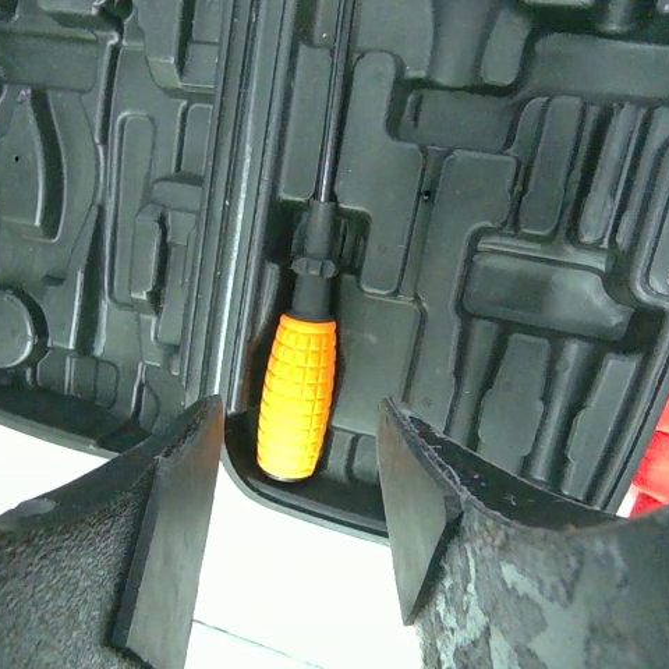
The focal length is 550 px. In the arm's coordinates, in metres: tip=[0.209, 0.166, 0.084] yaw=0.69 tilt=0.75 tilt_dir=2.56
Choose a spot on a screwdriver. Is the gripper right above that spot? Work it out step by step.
Screwdriver: at (300, 379)
Going straight down, the gripper lands at: (341, 366)
Error right in the picture ≈ -0.013 m
Error up in the picture ≈ -0.003 m
Picture right, in the arm's axes = (cos(yaw), sin(yaw)) = (cos(0.69), sin(0.69)) = (0.771, 0.637)
Picture up, in the arm's axes = (-sin(yaw), cos(yaw)) = (-0.637, 0.771)
Move = error right · picture right + error up · picture up = -0.013 · (0.771, 0.637) + (-0.003) · (-0.637, 0.771) = (-0.008, -0.011) m
Goal = tip + move = (0.209, 0.166) + (-0.008, -0.011) = (0.201, 0.155) m
Length of the move = √((-0.008)² + (-0.011)²) = 0.014 m
Lined up (within 0.02 m)? 0.014 < 0.02, so yes
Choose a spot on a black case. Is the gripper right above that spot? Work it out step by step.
Black case: at (108, 187)
Going straight down, the gripper lands at: (341, 366)
Error right in the picture ≈ -0.104 m
Error up in the picture ≈ 0.070 m
Picture right, in the arm's axes = (cos(yaw), sin(yaw)) = (cos(0.69), sin(0.69)) = (0.771, 0.637)
Picture up, in the arm's axes = (-sin(yaw), cos(yaw)) = (-0.637, 0.771)
Move = error right · picture right + error up · picture up = -0.104 · (0.771, 0.637) + 0.070 · (-0.637, 0.771) = (-0.125, -0.012) m
Goal = tip + move = (0.209, 0.166) + (-0.125, -0.012) = (0.084, 0.154) m
Length of the move = √((-0.125)² + (-0.012)²) = 0.126 m
Lined up (within 0.02 m)? 0.126 ≥ 0.02, so no
